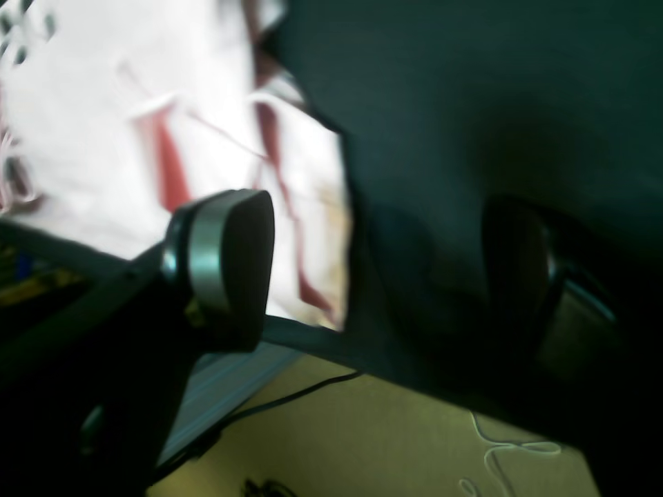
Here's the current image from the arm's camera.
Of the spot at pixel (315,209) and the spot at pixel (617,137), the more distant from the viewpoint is the spot at pixel (315,209).
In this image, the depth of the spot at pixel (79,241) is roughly 374 millimeters.
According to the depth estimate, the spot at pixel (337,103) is 159 millimeters from the camera.
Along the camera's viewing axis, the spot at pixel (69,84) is 265 millimeters out.
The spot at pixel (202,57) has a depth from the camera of 181 millimeters.
